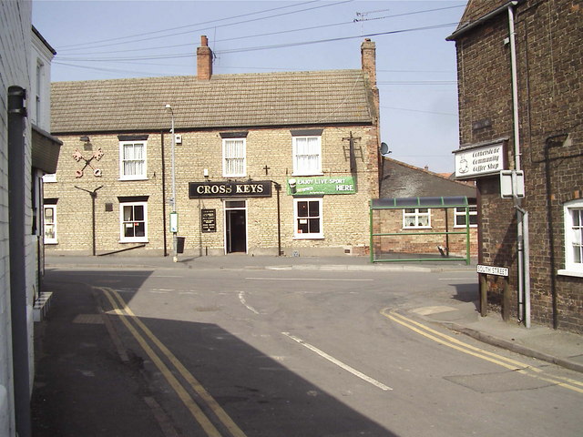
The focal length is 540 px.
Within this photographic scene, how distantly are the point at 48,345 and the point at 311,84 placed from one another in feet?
77.4

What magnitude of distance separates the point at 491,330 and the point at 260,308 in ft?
17.4

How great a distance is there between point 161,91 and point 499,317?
24.0 metres

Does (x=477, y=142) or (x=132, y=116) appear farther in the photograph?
(x=132, y=116)

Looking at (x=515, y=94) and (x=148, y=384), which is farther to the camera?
(x=515, y=94)

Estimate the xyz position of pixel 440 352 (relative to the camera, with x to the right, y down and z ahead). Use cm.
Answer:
(251, 226, 910)

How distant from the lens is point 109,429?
5535 mm

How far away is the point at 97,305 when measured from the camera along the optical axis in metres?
13.1

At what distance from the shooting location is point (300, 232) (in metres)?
27.5

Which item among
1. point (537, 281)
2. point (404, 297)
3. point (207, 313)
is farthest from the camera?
point (404, 297)

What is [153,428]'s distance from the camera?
218 inches

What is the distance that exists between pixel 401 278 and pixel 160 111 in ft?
54.4

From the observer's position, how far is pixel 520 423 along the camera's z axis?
5.81 metres

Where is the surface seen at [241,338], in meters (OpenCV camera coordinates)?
(-0.91, 2.18, 9.86)

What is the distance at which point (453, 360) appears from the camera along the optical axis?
8.62 metres

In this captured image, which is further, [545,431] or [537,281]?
[537,281]

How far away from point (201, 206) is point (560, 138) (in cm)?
2036

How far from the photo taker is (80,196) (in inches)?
1115

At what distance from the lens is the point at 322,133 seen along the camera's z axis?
27656 millimetres

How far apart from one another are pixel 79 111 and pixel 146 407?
26493 millimetres

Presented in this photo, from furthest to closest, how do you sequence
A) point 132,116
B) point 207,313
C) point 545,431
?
point 132,116 → point 207,313 → point 545,431

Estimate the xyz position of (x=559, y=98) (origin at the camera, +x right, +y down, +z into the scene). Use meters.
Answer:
(4.80, -2.14, 9.67)

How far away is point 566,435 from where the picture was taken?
216 inches
